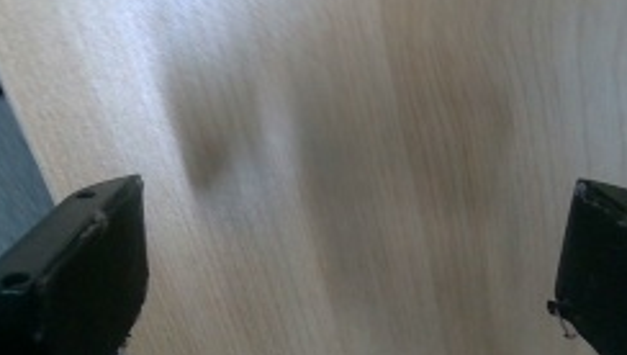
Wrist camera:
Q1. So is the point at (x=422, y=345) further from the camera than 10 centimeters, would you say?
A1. Yes

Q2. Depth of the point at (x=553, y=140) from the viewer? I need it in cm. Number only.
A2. 11.2

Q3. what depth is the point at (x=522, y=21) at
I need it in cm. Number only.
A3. 10.4

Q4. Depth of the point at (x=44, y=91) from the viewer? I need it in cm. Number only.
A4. 11.4

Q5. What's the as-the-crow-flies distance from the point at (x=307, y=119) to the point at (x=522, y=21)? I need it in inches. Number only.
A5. 1.7

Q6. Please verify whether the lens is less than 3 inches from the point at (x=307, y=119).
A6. No

